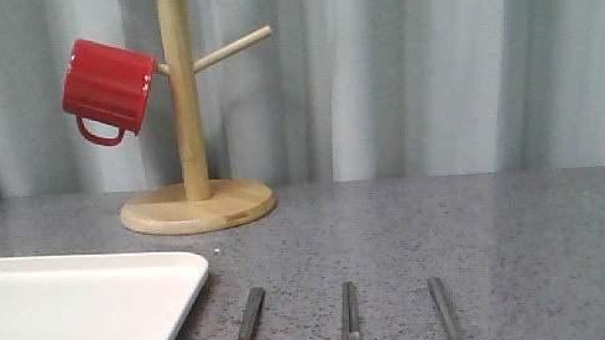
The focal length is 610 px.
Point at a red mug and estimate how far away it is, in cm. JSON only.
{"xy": [108, 78], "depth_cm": 50.8}
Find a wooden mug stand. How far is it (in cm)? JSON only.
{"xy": [198, 204], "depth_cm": 57.9}
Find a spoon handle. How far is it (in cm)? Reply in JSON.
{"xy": [438, 291], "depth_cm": 39.1}
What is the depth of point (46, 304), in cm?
41.5
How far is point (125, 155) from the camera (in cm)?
68.5
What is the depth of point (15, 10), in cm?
64.3
